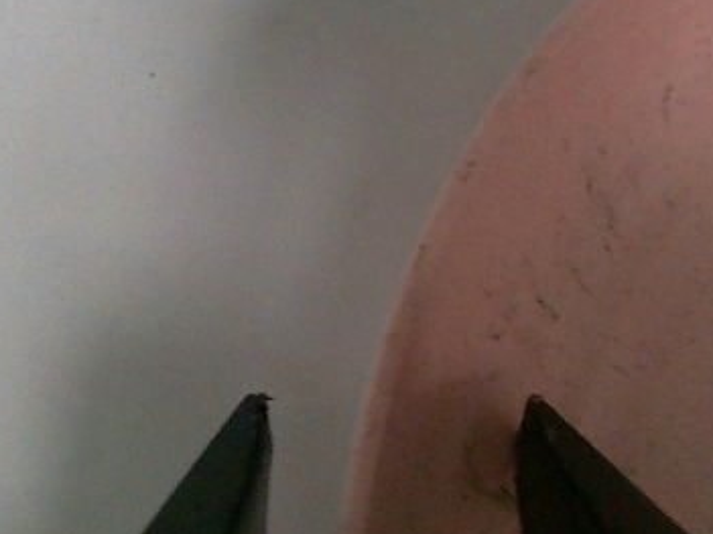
**Question:** i need the depth for the point at x=7, y=72
a: 41 millimeters
b: 71 millimeters
c: 24 millimeters
d: 122 millimeters
**Answer:** d

**Question:** what is distance of the point at x=490, y=376 to the camera
a: 108 millimeters
b: 284 millimeters
c: 175 millimeters
d: 67 millimeters
**Answer:** a

**Question:** Please tell me the depth of the point at x=644, y=386 as seen from the camera.
a: 374 millimeters
b: 205 millimeters
c: 681 millimeters
d: 113 millimeters
**Answer:** d

